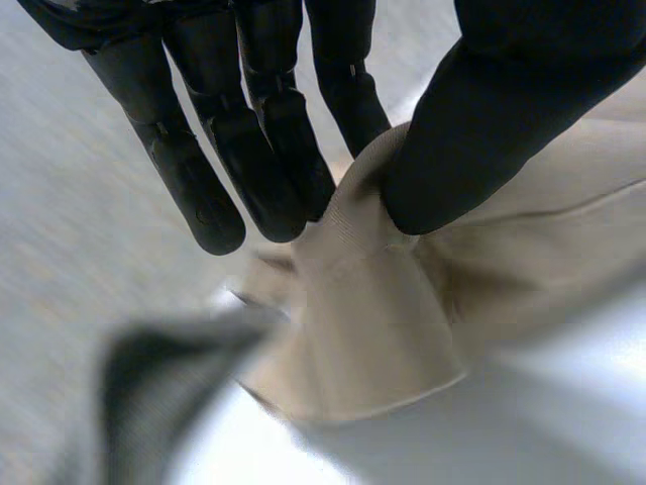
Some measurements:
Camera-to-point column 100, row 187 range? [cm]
54.8cm
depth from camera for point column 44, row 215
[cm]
52.2cm
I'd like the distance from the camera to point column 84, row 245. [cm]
54.2cm
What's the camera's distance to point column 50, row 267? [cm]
52.7cm
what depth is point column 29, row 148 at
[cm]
51.3cm
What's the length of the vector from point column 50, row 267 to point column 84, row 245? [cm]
4.9cm
